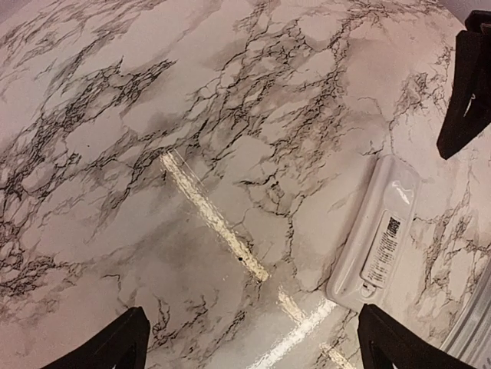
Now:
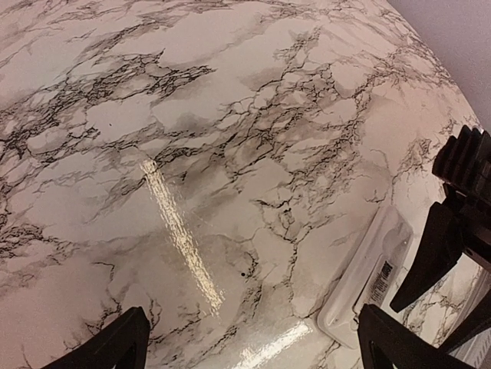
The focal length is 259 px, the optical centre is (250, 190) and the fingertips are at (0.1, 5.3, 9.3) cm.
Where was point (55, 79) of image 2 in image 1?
[32, 118]
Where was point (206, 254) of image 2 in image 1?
[200, 245]
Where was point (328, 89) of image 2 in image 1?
[299, 46]
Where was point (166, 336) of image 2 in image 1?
[179, 331]
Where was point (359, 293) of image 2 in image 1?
[365, 257]
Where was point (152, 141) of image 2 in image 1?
[128, 150]
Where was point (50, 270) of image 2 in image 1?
[67, 292]
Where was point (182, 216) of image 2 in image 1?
[170, 214]
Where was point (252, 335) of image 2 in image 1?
[261, 317]
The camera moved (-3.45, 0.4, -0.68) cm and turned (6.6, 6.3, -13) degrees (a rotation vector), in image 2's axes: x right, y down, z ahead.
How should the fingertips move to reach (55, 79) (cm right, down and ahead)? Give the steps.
Match in image 1: (32, 118)
Lens distortion: too large to triangulate
Estimated depth ≈ 18.1 cm
Right of the camera ≈ -18.3 cm
Down from the camera ≈ -10.4 cm
From the fingertips = (right, down, depth) - fingertips = (-18.3, -10.4, 18.1) - (0.1, 5.3, 9.3) = (-18.4, -15.7, 8.8) cm
Between the fingers? no
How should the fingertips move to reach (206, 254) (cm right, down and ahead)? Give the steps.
Match in image 1: (200, 245)
Lens distortion: small
With the camera's turn undone = (200, 245) rotated by (-6.6, -6.3, 13) degrees = (152, 262)
Disparity in x = 152 - 206 = -54 px
Pixels from centre = 152 - 250 = -98 px
Depth = (focal length · move right - pixels from centre · move ahead) / disparity = (259 · (-3.45) - (-98) · (-0.68)) / (-54) = (-893.55 - 66.64) / (-54) = -960.19 / (-54) = 17.8 cm
Right of the camera = (x - centre x) · depth / focal length = (206 - 250) · 17.8 / 259 = -3.0 cm
Down from the camera = (y - centre y) · depth / focal length = (254 - 190) · 17.8 / 259 = 4.4 cm
From the fingertips = (right, down, depth) - fingertips = (-3.0, 4.4, 17.8) - (0.1, 5.3, 9.3) = (-3.1, -0.9, 8.5) cm
Between the fingers? no
